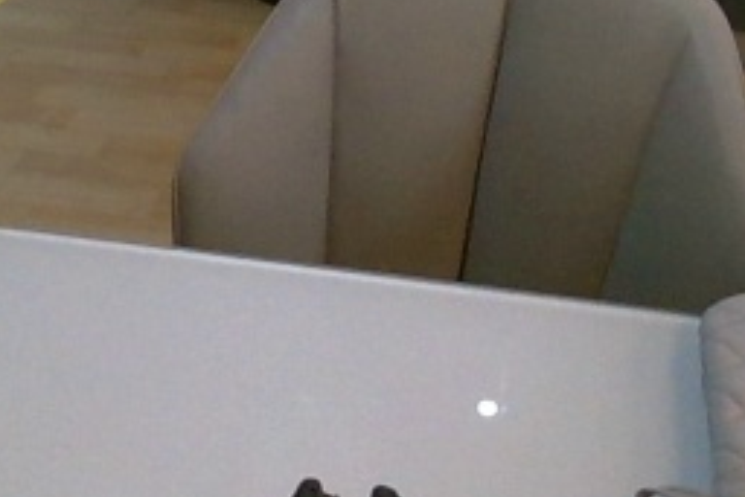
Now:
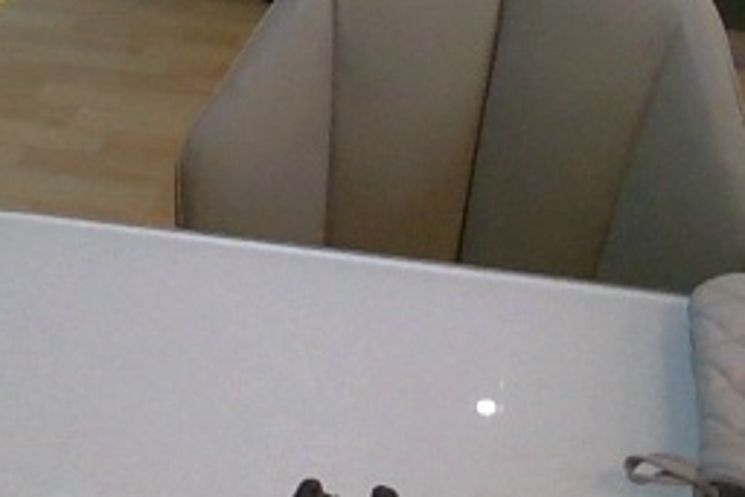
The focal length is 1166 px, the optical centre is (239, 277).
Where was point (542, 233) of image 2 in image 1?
[548, 248]
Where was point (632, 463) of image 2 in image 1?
[644, 496]
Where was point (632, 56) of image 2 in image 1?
[641, 68]
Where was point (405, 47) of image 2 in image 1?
[408, 59]
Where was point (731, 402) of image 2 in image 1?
out of view
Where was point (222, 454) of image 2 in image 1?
[220, 485]
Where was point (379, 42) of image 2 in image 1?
[381, 53]
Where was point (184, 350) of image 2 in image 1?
[181, 374]
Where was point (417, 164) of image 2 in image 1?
[420, 177]
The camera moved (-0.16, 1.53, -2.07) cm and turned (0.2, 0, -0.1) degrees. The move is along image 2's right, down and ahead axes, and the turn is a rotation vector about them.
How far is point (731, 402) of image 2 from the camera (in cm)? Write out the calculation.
Match in image 1: out of view, so can't triangulate
Estimated depth ≈ 63.8 cm
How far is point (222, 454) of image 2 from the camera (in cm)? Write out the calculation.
Match in image 1: (220, 485)
Lens distortion: small
Corrected for the turn = (220, 485) rotated by (-0.2, 0, 0.1) degrees = (220, 489)
Shift in y = 489 - 454 = 35 px
Pixels from centre = 489 - 277 = 212 px
Depth = (focal length * move down - pixels from centre * move ahead) / shift = (1166 * 1.53 - 212 * (-2.07)) / 35 = (1783.98 - (-438.84)) / 35 = 2222.82 / 35 = 63.5 cm
